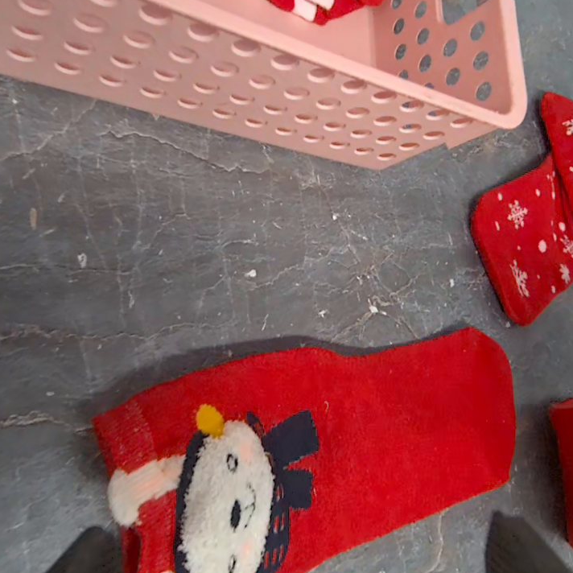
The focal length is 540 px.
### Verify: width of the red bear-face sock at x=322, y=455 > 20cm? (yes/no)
no

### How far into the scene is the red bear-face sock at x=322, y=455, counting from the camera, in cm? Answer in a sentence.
Relative to the camera, the red bear-face sock at x=322, y=455 sits at a depth of 23.2cm.

